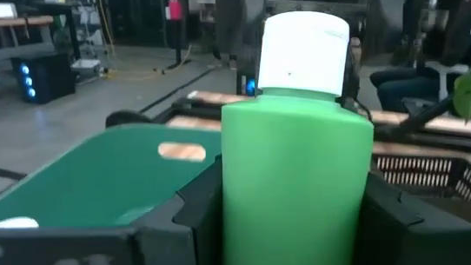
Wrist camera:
To pick up the white cap near (305, 38), how wide is it across?
Answer:
2.5 centimetres
How far apart are the white cap near (305, 38) and the bottle near (298, 141) in real space, point to point?
Answer:
3.0 centimetres
